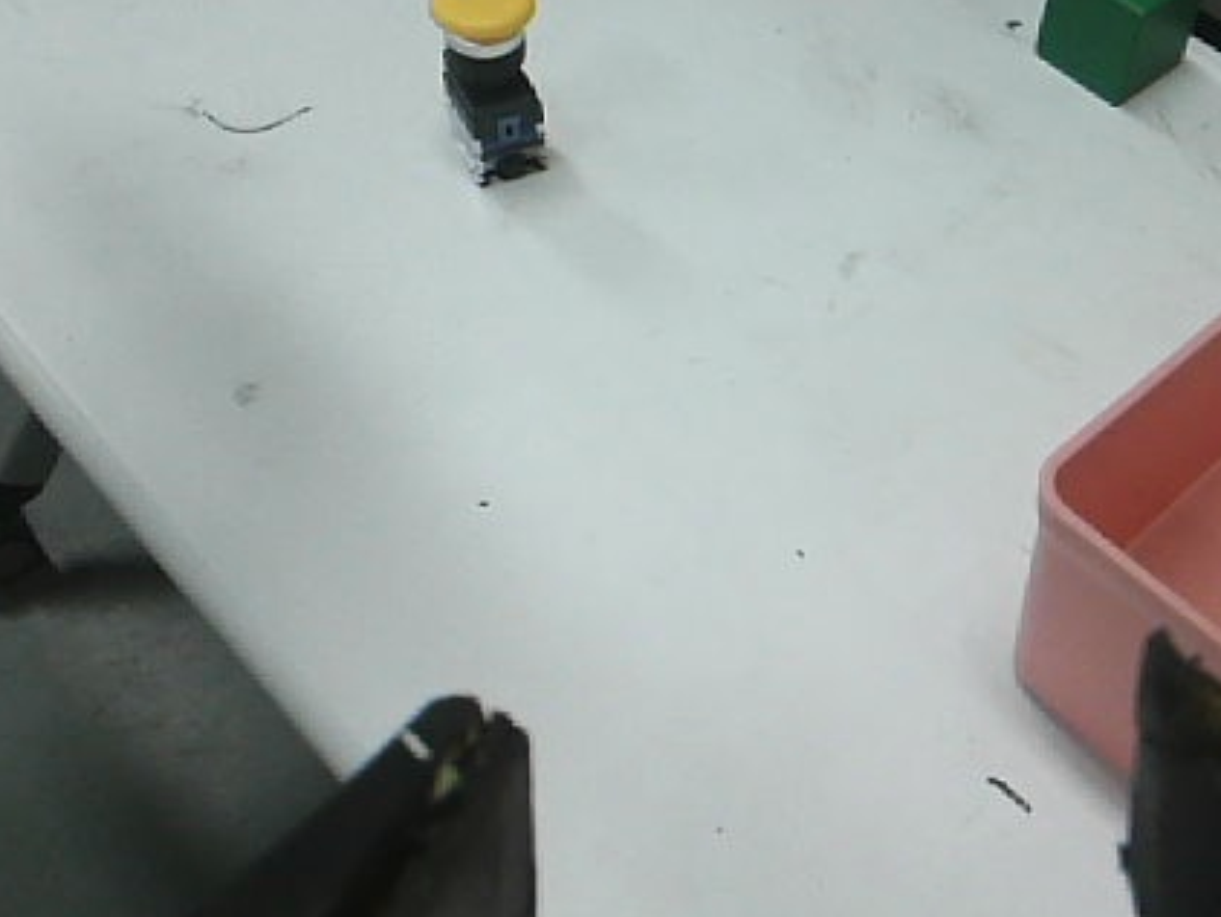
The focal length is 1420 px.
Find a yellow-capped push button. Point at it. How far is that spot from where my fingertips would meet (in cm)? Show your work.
Where the fingertips would meet: at (832, 791), depth ~ 11.7 cm
Yellow-capped push button: at (487, 1), depth ~ 52.0 cm
Ahead = object depth - fingertip depth = 52.0 - 11.7 = 40.3 cm
Right of the fingertips ~ -11.5 cm
Down from the fingertips ~ -17.7 cm
Straight-line distance = sqrt(ahead**2 + right**2 + down**2) = sqrt(40.3**2 + (-11.5)**2 + (-17.7)**2) = 45.5 cm
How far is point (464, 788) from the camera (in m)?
0.097
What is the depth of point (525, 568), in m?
0.465
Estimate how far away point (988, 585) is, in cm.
47.3
